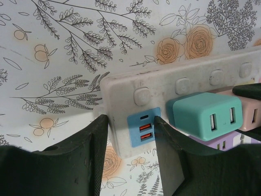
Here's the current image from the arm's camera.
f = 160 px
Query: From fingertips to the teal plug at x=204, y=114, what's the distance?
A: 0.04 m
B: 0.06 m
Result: B
